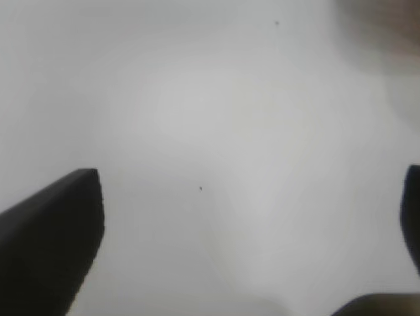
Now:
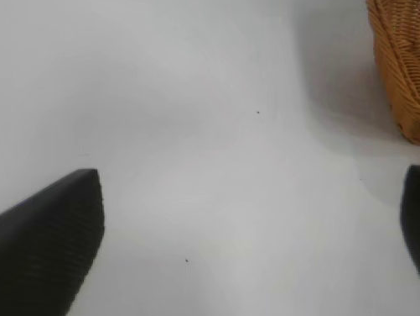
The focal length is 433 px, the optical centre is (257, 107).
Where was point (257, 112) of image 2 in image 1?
[276, 21]
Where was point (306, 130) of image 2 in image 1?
[331, 44]
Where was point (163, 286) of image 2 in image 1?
[174, 216]
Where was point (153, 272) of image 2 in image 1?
[164, 201]
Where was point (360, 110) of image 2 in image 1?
[395, 20]
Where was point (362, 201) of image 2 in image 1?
[390, 128]
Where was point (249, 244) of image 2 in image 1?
[265, 174]
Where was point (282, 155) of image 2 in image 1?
[303, 74]
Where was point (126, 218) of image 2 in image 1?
[132, 142]
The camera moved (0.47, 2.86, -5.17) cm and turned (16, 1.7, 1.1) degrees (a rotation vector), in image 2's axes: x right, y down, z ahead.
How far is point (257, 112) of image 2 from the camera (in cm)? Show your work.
Same point in image 1: (276, 21)
Lens distortion: small
With the camera's turn undone = (276, 21) rotated by (-16, -1.7, -1.1) degrees = (262, 143)
Shift in y = 143 − 112 = 31 px
Pixels from centre = 143 − 107 = 36 px
Depth = (focal length × move down − pixels from centre × move ahead) ÷ shift = (433 × 2.86 − 36 × (-5.17)) ÷ 31 = (1238.38 − (-186.12)) ÷ 31 = 1424.5 ÷ 31 = 46.0 cm
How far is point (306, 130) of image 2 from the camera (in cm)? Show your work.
Same point in image 1: (331, 44)
Lens distortion: small
With the camera's turn undone = (331, 44) rotated by (-16, -1.7, -1.1) degrees = (318, 164)
Shift in y = 164 − 130 = 34 px
Pixels from centre = 164 − 107 = 57 px
Depth = (focal length × move down − pixels from centre × move ahead) ÷ shift = (433 × 2.86 − 57 × (-5.17)) ÷ 34 = (1238.38 − (-294.69)) ÷ 34 = 1533.07 ÷ 34 = 45.1 cm
